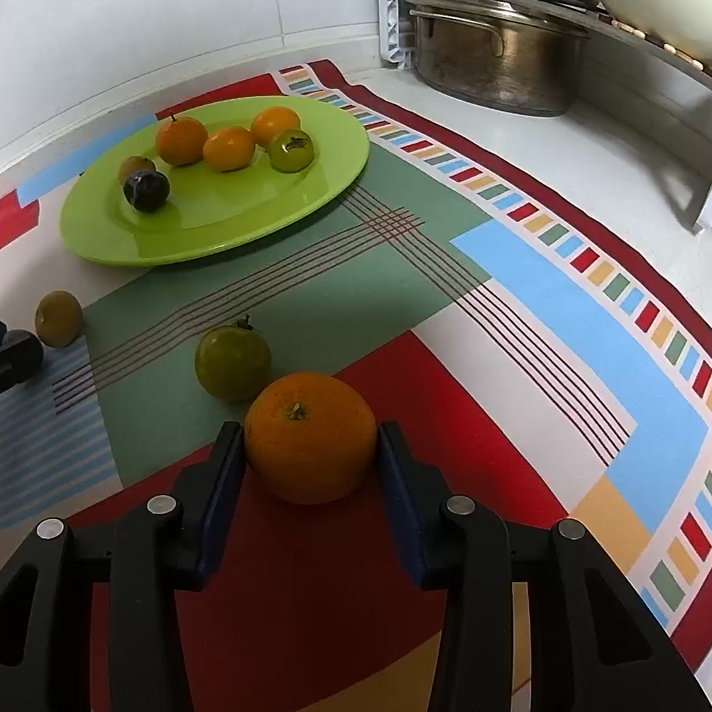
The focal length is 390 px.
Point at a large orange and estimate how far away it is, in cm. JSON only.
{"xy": [309, 427], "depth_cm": 10.4}
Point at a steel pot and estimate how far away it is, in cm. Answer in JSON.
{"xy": [498, 55], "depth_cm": 26.3}
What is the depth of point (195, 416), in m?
0.146
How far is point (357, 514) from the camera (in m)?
0.118
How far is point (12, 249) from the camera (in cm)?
24.7
